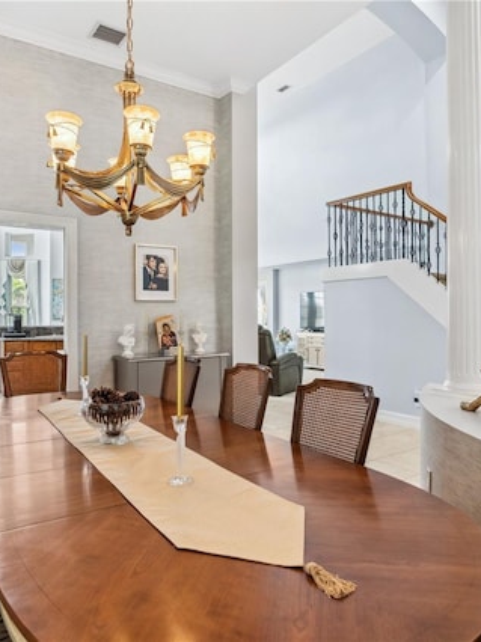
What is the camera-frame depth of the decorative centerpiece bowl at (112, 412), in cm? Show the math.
Edges: (81, 413), (143, 413)
Actual size across the line of sight ≈ 24.7 cm
Size in pixels = 143 - 81 = 62 px
Focal length ≈ 480 px
Distance = focal length × actual size / size in pixels = 480 × 24.7 / 62 = 191.2 cm
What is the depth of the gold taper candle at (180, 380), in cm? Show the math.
Edges: (180, 343), (180, 416)
Actual size across the line of sight ≈ 21.6 cm
Size in pixels = 416 - 343 = 73 px
Distance = focal length × actual size / size in pixels = 480 × 21.6 / 73 = 142.0 cm
